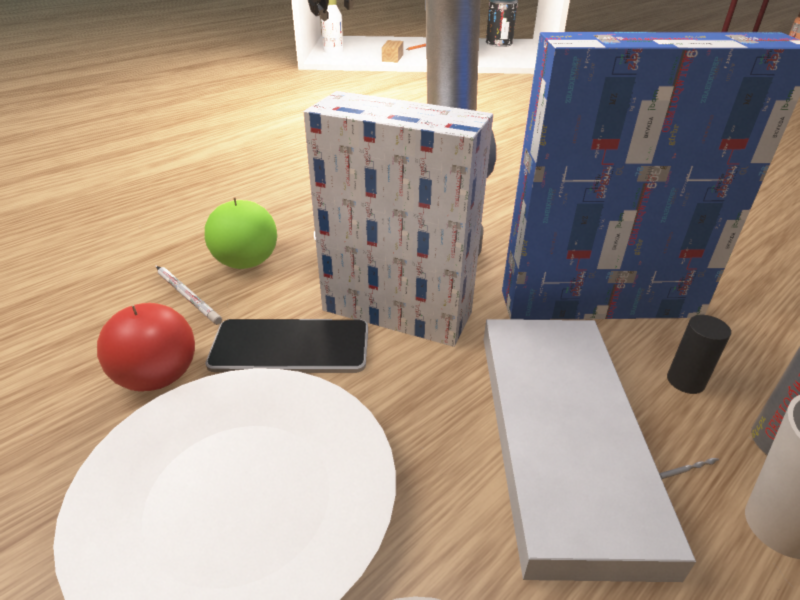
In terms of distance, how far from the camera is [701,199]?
52.5 centimetres

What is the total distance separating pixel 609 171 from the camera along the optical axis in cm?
50.5

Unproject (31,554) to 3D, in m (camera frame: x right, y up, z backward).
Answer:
(-0.260, -0.180, -0.396)

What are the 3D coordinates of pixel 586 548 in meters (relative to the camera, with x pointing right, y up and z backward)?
(0.124, -0.165, -0.373)

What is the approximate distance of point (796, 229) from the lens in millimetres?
771

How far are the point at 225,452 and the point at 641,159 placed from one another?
44.0cm

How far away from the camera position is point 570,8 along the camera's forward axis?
2.031 m

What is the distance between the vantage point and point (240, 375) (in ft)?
1.667

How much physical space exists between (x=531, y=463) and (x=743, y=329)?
13.08 inches

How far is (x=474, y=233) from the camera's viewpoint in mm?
530

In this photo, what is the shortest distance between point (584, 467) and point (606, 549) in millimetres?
65

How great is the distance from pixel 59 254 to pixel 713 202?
0.746 m

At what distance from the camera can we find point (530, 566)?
0.373 m

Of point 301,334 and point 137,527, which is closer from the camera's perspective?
point 137,527

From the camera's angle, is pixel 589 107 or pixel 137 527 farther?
pixel 589 107

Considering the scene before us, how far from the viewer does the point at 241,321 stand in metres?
0.590

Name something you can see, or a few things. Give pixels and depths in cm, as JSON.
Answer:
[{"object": "box", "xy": [578, 460], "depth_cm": 42.9}]

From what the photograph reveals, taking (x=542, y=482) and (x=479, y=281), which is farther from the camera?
(x=479, y=281)
